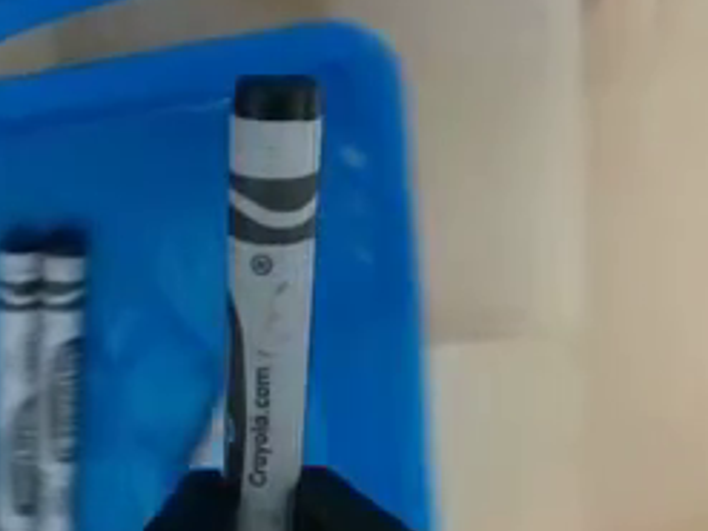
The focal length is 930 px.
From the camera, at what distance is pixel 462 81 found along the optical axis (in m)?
0.17

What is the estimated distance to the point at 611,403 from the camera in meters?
0.20

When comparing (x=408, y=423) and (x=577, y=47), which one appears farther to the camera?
(x=577, y=47)

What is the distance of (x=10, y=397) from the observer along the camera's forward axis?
0.17 m

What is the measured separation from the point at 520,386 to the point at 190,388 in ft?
0.21

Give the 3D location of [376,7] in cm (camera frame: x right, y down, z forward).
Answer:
(0.3, -4.3, 16.5)

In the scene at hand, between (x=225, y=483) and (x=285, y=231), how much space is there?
29mm

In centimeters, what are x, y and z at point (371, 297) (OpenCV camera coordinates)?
(0.2, 0.4, 12.6)

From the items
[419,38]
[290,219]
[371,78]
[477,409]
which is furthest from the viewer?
[477,409]

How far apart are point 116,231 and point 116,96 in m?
0.06

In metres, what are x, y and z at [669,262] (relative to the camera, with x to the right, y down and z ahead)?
(0.057, 0.000, 0.185)

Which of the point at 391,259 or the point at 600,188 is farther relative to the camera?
the point at 600,188

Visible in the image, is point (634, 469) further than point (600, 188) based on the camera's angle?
Yes

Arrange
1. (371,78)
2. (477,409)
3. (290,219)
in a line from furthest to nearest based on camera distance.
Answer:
1. (477,409)
2. (371,78)
3. (290,219)

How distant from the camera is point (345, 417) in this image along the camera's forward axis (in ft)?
0.58

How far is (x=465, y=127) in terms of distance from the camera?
17.4cm

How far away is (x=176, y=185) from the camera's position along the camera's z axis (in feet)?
0.57

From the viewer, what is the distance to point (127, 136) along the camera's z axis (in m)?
0.17

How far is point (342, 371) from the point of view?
0.572 ft

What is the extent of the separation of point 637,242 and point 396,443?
0.239 ft

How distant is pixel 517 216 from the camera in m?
0.18

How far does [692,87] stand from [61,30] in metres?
0.11

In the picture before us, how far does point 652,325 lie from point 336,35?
4.08 inches
